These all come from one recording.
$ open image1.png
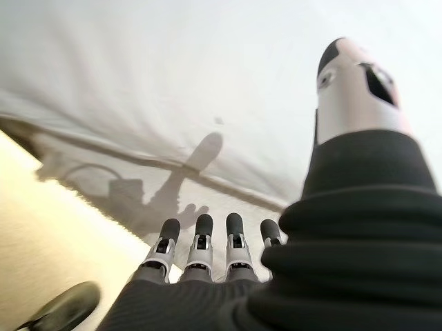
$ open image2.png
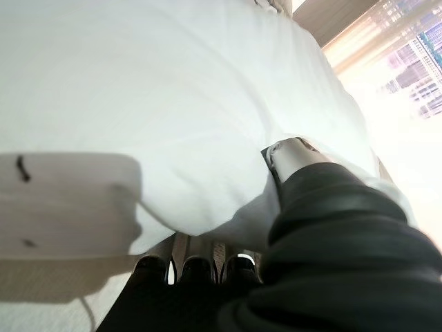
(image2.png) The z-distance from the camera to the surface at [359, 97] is 2722 mm.
